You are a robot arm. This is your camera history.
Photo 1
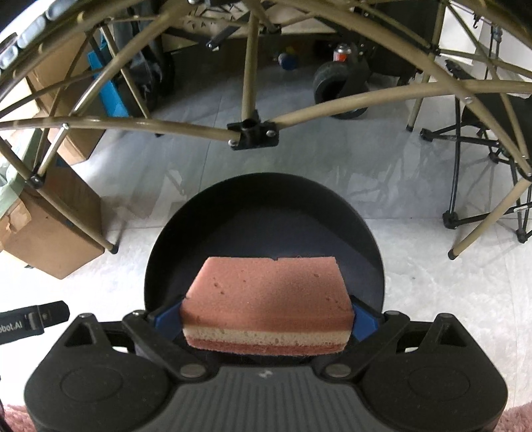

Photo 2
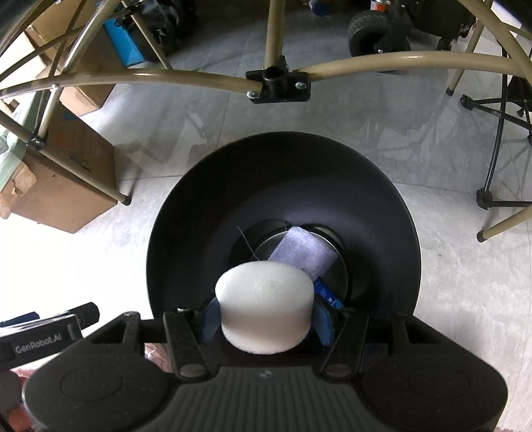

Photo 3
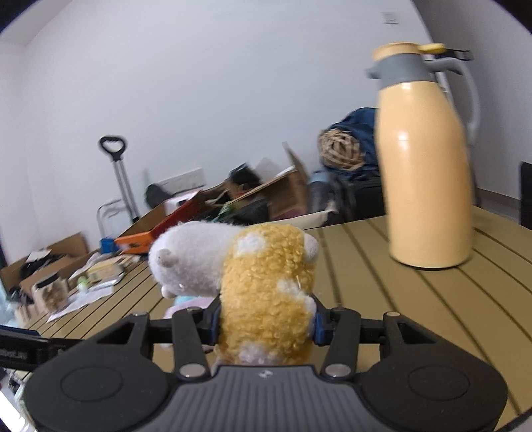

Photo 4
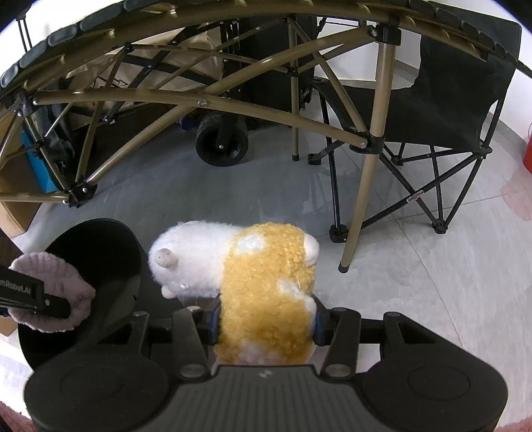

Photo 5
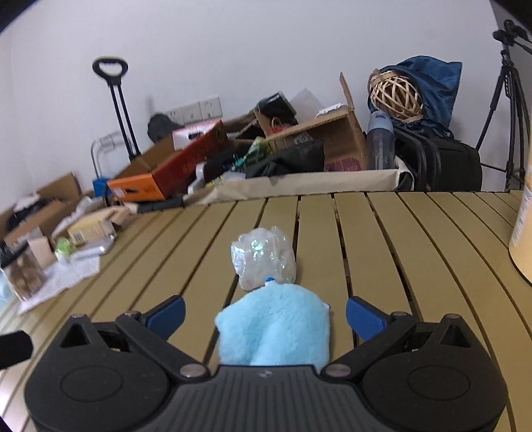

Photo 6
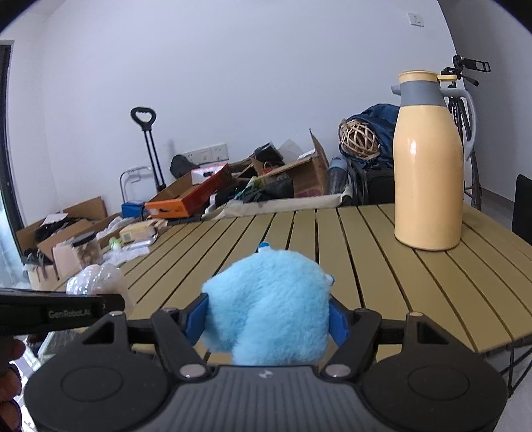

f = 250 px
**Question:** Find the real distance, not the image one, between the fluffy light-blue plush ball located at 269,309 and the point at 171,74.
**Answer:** I'd say 1.477 meters.

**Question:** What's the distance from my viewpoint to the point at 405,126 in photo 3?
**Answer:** Depth: 0.247 meters.

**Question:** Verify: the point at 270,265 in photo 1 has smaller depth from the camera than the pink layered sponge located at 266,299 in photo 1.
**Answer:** no

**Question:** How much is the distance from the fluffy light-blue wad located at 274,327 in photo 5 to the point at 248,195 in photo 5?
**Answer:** approx 0.354 meters

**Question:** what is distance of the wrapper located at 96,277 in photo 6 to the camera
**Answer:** Maybe 0.173 meters.

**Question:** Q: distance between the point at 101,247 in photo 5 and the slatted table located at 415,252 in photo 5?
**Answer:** Somewhere around 0.508 meters.

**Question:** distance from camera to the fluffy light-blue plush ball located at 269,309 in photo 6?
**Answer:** Roughly 0.114 meters from the viewpoint.

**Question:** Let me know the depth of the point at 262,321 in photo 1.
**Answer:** Estimated at 0.110 meters.

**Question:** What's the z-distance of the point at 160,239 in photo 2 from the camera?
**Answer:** The camera is 0.201 meters from the point at 160,239 in photo 2.

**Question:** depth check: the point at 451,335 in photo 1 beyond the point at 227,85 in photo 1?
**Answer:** no

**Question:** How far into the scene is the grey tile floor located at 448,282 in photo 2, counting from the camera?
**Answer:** Somewhere near 0.382 meters.

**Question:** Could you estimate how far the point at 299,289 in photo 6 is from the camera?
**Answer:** 0.120 meters.

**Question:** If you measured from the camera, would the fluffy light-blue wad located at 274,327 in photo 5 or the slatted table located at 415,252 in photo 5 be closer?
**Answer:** The fluffy light-blue wad.

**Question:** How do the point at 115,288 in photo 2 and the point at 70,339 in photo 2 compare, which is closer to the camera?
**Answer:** The point at 70,339 in photo 2, by the look of it.

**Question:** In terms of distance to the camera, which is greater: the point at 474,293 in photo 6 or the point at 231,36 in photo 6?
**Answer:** I'd go with the point at 231,36 in photo 6.

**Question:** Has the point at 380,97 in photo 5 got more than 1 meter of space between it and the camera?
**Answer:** no

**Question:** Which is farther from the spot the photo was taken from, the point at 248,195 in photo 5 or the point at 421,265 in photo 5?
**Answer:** I'd go with the point at 248,195 in photo 5.

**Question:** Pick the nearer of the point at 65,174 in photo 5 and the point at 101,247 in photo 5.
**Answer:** The point at 101,247 in photo 5 is closest.

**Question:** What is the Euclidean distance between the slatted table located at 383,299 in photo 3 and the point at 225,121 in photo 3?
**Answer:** 1.088 meters or so.

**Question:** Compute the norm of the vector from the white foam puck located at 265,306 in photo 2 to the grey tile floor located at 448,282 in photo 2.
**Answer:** It's about 0.450 meters.

